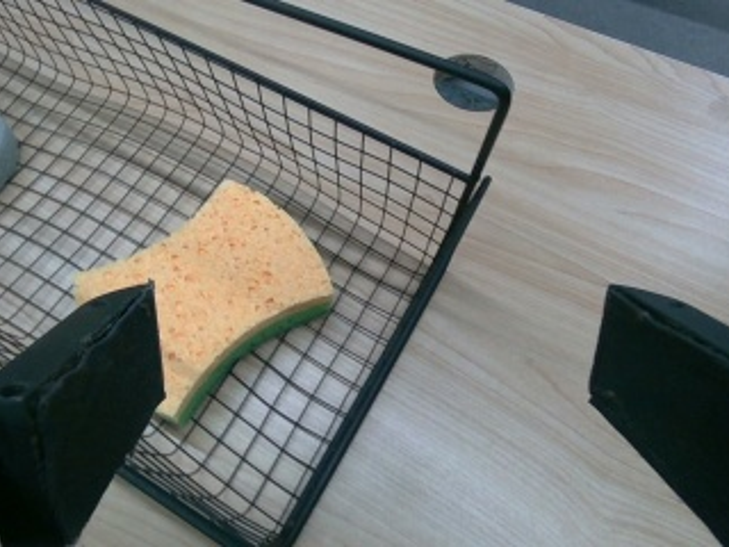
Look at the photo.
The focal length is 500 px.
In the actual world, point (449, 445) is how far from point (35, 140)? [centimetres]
about 27.6 centimetres
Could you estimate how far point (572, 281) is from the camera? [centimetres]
about 25.4 centimetres
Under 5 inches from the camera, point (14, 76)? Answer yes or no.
no
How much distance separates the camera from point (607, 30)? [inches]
about 47.9 inches
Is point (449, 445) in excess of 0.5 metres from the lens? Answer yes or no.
no
